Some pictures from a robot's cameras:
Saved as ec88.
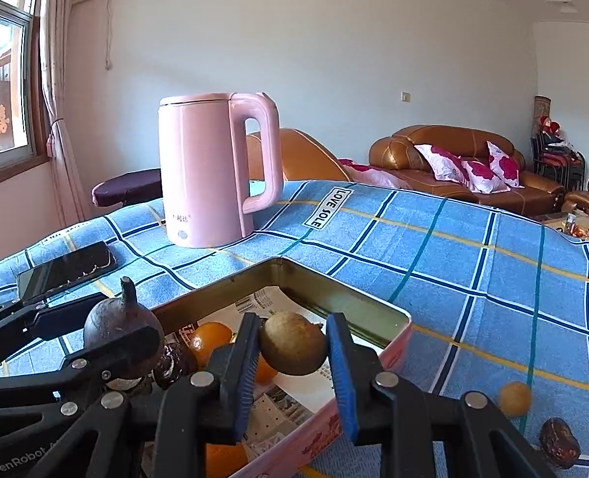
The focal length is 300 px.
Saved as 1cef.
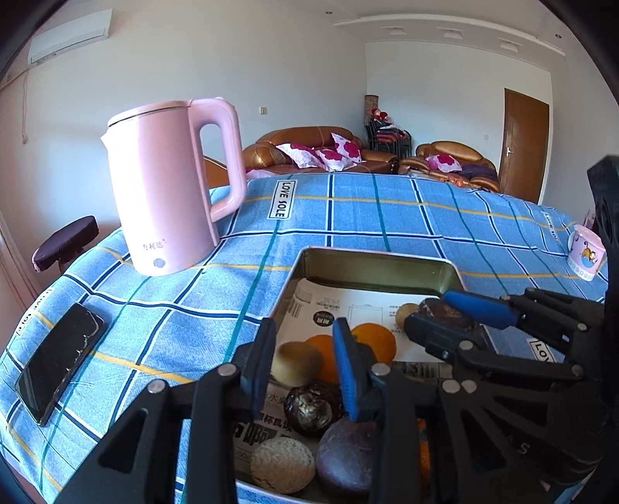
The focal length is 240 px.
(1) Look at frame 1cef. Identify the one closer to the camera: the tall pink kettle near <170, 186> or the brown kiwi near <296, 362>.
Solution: Pretty sure it's the brown kiwi.
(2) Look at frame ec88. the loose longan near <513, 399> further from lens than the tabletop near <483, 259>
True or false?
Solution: false
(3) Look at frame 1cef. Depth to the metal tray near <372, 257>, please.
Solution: The metal tray near <372, 257> sits about 0.21 meters away.
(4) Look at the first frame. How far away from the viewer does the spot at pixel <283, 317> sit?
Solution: 0.11 meters or so.
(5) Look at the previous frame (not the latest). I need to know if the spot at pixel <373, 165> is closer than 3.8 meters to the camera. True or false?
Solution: true
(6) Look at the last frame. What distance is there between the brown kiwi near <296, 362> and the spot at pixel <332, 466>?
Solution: Somewhere around 0.06 meters.
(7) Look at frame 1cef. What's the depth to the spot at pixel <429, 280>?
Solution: It's about 0.21 meters away.
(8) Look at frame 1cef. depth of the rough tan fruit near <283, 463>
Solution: I'd say 0.08 meters.
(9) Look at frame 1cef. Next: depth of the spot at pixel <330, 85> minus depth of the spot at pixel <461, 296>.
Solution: The spot at pixel <330, 85> is 2.67 meters farther back.
